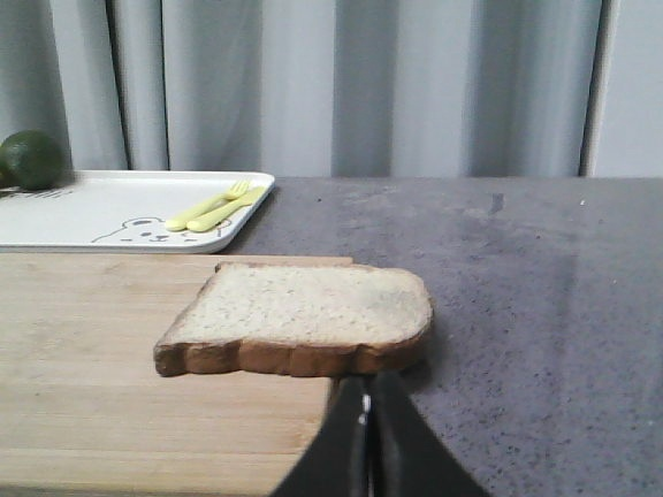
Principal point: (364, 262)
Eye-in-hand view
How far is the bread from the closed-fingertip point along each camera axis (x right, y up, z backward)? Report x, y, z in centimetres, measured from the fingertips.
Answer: (-0.9, 0.1, -19.0)
